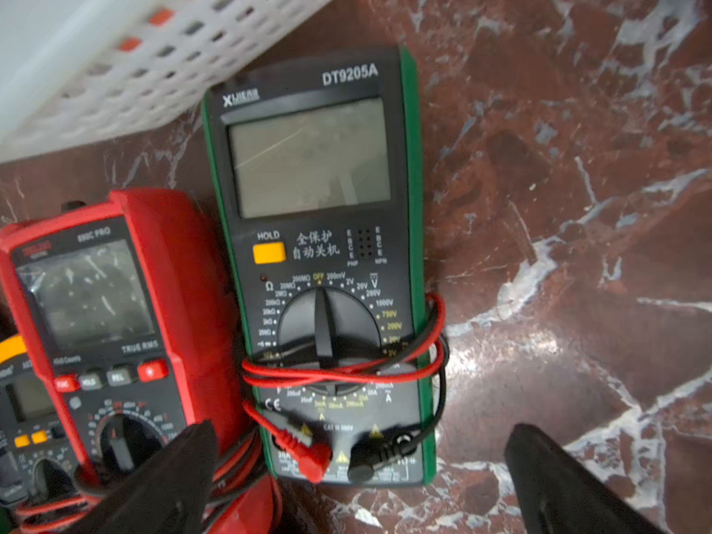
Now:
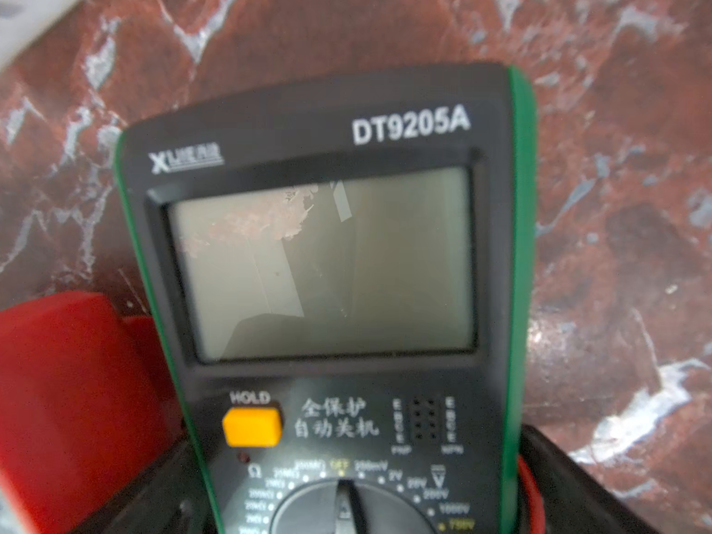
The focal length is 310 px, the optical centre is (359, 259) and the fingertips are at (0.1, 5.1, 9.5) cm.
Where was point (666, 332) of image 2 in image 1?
[533, 217]
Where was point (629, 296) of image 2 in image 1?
[507, 193]
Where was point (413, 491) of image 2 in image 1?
[360, 291]
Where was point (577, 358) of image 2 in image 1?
[479, 238]
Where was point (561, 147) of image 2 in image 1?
[454, 98]
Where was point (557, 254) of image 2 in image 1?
[458, 166]
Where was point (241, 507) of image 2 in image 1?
[260, 313]
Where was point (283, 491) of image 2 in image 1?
[286, 299]
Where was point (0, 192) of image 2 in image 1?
[124, 141]
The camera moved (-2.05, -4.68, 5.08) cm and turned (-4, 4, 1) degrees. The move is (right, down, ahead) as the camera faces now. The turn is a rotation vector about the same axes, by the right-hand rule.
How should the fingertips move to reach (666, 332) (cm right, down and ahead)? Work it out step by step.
Match in image 1: (533, 217)
Lens distortion: small
Corrected for the turn = (533, 217) rotated by (4, -4, -1) degrees = (507, 194)
Parallax in x = 507 - 666 = -159 px
Pixels from centre = 507 - 359 = 148 px
Depth = (focal length · move right - pixels from centre · move ahead) / parallax = (310 · (-2.05) - 148 · 5.08) / (-159) = (-635.5 - 751.84) / (-159) = -1387.34 / (-159) = 8.7 cm
Right of the camera ≈ 8.7 cm
Down from the camera ≈ 1.9 cm
From the fingertips = (right, down, depth) - fingertips = (8.7, 1.9, 8.7) - (0.1, 5.1, 9.5) = (8.6, -3.2, -0.8) cm
If I closed now, would that point be between the fingertips? no
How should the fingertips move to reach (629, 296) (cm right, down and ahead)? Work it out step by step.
Match in image 1: (507, 193)
Lens distortion: small
Corrected for the turn = (507, 193) rotated by (4, -4, -1) degrees = (482, 170)
Parallax in x = 482 - 629 = -147 px
Pixels from centre = 482 - 359 = 123 px
Depth = (focal length · move right - pixels from centre · move ahead) / parallax = (310 · (-2.05) - 123 · 5.08) / (-147) = (-635.5 - 624.84) / (-147) = -1260.34 / (-147) = 8.6 cm
Right of the camera = (x - centre x) · depth / focal length = (629 - 359) · 8.6 / 310 = 7.5 cm
Down from the camera = (y - centre y) · depth / focal length = (296 - 259) · 8.6 / 310 = 1.0 cm
From the fingertips = (right, down, depth) - fingertips = (7.5, 1.0, 8.6) - (0.1, 5.1, 9.5) = (7.4, -4.1, -0.9) cm
If I closed now, would that point be between the fingertips? no
